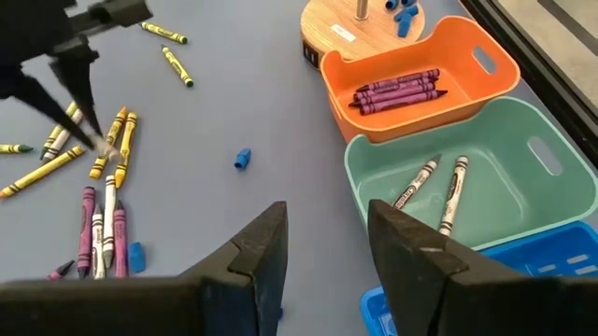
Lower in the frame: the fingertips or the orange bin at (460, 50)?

the fingertips

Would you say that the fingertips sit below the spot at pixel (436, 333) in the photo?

no

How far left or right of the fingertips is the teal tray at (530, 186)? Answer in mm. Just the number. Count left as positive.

-177

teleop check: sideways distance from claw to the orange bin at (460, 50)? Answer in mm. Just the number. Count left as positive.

-151

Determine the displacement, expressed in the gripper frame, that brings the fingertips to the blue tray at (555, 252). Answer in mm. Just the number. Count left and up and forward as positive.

-164, -71, 76

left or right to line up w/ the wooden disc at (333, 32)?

right

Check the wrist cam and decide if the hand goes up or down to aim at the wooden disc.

up

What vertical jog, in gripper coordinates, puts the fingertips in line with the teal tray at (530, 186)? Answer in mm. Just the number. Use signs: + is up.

-45

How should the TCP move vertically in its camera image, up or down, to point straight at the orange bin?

up

